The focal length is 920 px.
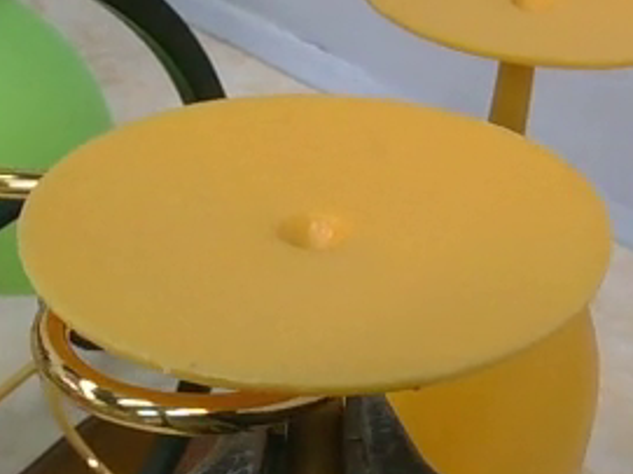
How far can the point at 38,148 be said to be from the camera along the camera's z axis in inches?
13.10

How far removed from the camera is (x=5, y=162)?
0.330 metres

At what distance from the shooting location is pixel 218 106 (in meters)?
0.149

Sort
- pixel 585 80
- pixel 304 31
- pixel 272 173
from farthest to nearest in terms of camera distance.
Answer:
pixel 304 31, pixel 585 80, pixel 272 173

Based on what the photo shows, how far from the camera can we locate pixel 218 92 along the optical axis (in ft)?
0.882

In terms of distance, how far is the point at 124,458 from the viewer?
1.287ft

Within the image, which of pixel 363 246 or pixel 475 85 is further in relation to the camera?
pixel 475 85

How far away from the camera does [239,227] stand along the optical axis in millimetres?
119

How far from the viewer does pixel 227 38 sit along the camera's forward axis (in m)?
0.700

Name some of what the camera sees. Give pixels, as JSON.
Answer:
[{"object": "matte orange wine glass", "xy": [314, 241]}]

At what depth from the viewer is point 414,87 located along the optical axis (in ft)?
2.046

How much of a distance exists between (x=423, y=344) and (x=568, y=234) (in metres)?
0.030

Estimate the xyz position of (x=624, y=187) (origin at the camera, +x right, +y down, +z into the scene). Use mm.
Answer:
(183, -29, 539)

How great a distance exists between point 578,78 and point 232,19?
290 millimetres

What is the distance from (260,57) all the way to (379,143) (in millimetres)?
552

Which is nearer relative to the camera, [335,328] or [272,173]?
[335,328]

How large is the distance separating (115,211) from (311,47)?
570 mm

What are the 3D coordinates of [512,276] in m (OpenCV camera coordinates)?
(0.024, 0.005, 0.109)
